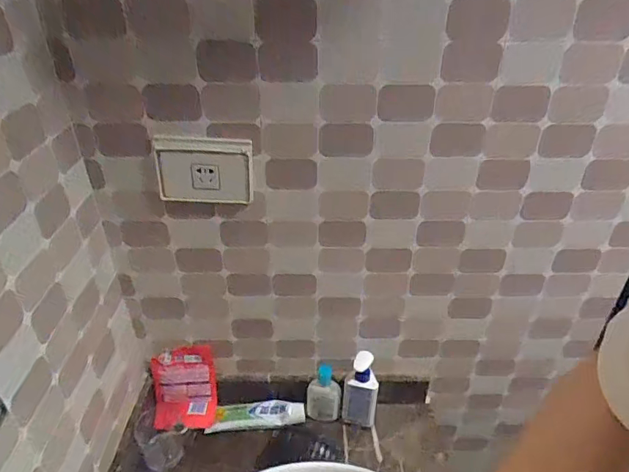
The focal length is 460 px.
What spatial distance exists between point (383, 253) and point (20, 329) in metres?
0.490

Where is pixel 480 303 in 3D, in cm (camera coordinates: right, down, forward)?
(28.2, 11.5, 77.5)

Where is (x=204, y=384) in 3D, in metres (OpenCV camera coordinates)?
(-0.209, 0.281, 0.863)

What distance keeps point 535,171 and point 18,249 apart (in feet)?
2.173

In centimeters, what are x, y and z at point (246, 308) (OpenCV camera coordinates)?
(-11.7, 12.5, 79.0)

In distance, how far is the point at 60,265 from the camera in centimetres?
58.7

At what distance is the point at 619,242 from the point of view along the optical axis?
2.322 feet

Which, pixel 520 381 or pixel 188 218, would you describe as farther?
pixel 520 381

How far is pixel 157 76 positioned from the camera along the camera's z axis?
0.580 m

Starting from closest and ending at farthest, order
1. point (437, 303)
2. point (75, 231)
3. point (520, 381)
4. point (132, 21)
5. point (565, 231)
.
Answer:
1. point (132, 21)
2. point (75, 231)
3. point (565, 231)
4. point (437, 303)
5. point (520, 381)

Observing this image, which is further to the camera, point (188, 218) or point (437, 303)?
point (437, 303)

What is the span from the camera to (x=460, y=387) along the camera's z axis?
2.934 ft

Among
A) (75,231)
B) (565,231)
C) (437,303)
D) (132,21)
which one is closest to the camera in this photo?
(132,21)

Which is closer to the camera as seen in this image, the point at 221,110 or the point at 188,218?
the point at 221,110

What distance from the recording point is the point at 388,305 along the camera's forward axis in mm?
775

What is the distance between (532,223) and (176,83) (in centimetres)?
54.5

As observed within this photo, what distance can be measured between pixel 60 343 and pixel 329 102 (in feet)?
1.523

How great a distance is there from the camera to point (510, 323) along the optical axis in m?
0.798

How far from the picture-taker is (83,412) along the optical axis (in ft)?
2.066

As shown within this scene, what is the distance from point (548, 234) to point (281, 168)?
42.0 centimetres

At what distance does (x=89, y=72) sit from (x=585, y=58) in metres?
0.615

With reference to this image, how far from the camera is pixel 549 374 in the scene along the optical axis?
0.854m

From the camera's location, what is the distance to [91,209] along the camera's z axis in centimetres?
67.0
